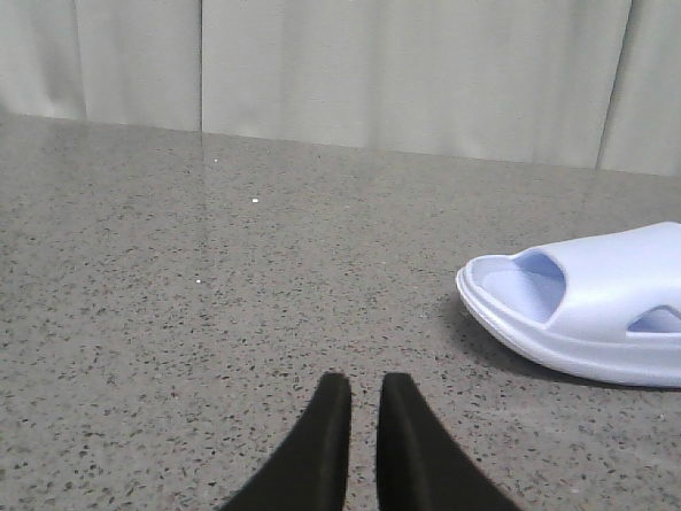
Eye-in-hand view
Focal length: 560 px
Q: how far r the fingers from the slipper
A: 18.3 cm
